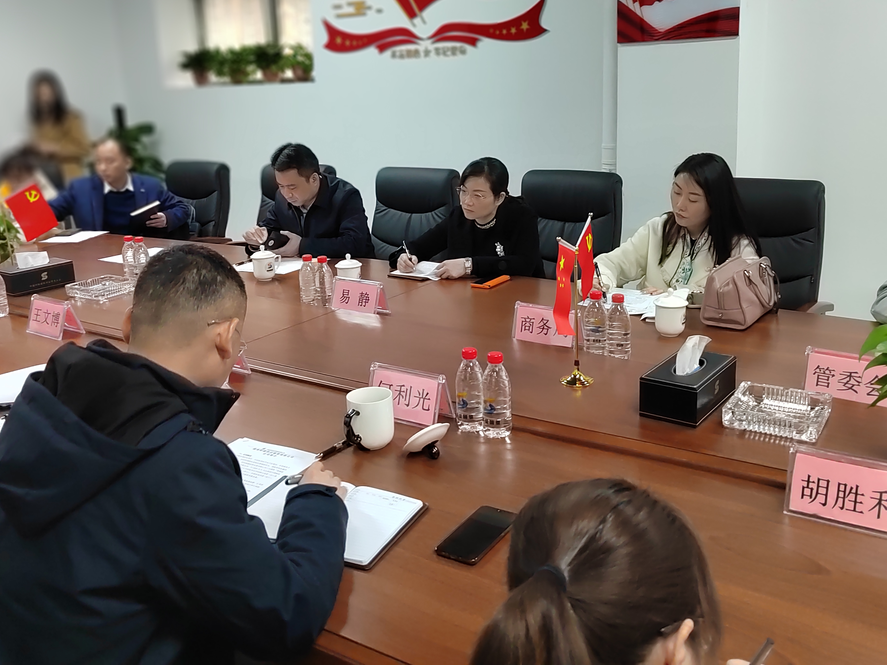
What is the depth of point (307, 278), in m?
2.698
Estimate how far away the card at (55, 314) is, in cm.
247.3
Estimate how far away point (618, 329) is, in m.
2.080
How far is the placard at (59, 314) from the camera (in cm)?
247.3
